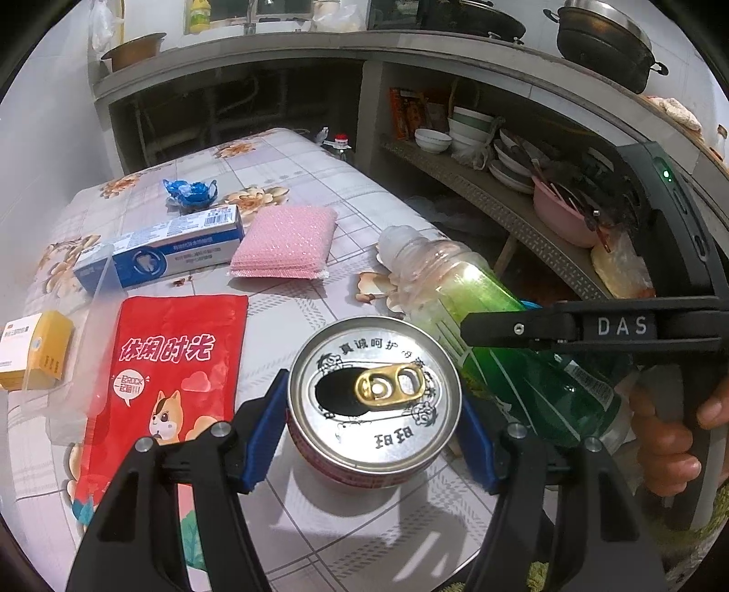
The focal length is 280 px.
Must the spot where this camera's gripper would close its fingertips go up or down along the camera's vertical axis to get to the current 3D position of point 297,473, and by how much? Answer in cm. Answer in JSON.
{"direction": "down", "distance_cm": 6.3}

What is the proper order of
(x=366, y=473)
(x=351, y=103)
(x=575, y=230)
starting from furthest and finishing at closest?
(x=351, y=103) → (x=575, y=230) → (x=366, y=473)

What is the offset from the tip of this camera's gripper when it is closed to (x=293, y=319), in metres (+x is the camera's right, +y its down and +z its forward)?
(-0.055, -0.025, 0.082)

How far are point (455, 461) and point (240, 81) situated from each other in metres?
1.43

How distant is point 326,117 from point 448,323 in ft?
4.88

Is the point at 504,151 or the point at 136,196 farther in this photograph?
the point at 504,151

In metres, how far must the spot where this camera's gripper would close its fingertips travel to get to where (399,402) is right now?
0.04

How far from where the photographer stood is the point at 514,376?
0.447 feet

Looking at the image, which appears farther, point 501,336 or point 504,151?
point 504,151

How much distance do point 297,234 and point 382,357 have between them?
6.52 inches

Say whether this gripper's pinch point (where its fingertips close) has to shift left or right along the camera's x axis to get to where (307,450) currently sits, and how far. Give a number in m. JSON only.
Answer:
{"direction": "left", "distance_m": 0.019}

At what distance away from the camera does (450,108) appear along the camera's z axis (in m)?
0.87

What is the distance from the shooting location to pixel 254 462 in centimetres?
6.8

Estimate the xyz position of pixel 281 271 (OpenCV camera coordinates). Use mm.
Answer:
(-65, -28, 213)

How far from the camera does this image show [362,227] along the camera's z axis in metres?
0.30

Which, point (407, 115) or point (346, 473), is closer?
point (346, 473)

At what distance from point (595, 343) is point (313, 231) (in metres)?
0.22

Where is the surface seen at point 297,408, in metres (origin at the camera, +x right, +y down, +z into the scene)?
(-0.023, 0.034, 0.089)

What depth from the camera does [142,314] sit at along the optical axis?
188 millimetres

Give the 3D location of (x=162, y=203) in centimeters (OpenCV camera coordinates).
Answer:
(-30.1, -15.4, 31.6)

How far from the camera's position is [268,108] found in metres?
1.01

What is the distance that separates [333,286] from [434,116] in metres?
1.02

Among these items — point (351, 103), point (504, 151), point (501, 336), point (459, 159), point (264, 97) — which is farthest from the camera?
point (351, 103)

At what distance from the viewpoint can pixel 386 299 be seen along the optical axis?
0.766ft

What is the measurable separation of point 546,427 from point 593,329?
0.08 metres

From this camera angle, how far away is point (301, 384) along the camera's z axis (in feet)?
0.31

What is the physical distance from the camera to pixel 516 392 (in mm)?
134
